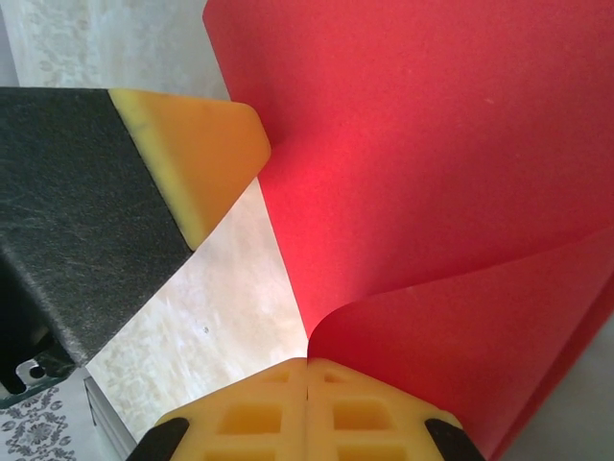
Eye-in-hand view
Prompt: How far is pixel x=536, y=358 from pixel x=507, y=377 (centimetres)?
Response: 0.7 cm

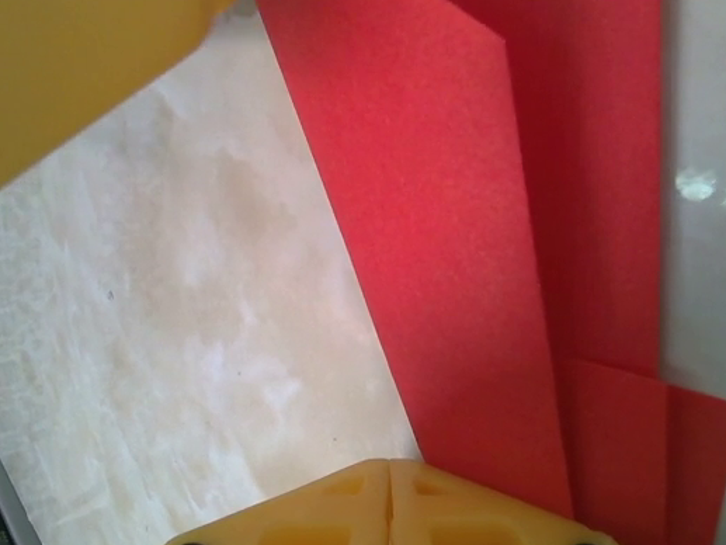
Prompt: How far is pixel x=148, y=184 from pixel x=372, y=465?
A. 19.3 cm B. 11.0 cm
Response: B

